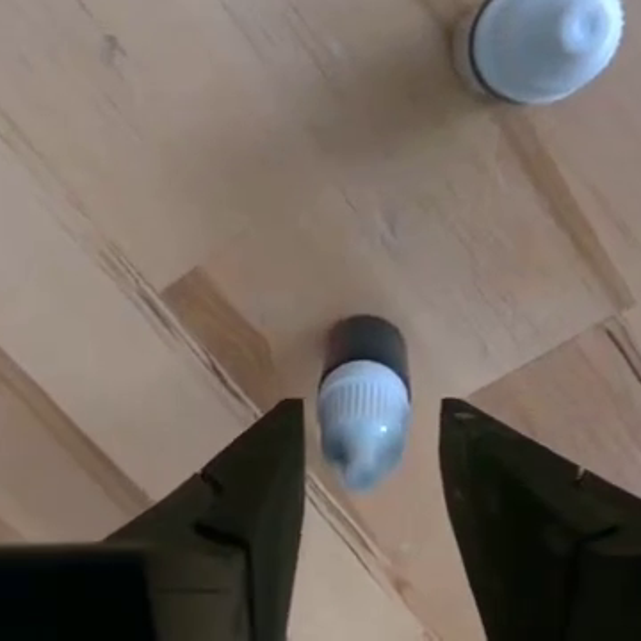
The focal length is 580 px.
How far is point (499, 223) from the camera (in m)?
0.122
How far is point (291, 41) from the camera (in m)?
0.113
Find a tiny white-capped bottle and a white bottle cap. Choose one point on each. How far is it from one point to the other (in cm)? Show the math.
Tiny white-capped bottle: pixel (362, 392), depth ≈ 10.5 cm
White bottle cap: pixel (540, 43), depth ≈ 7.7 cm
Difference in the image plane ≈ 5.5 cm
Depth difference = 10.5 − 7.7 = 2.8 cm
Total distance = √(difference in the image plane² + depth difference²) = √(5.5² + 2.8²) = 6.2 cm
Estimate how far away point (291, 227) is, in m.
0.127
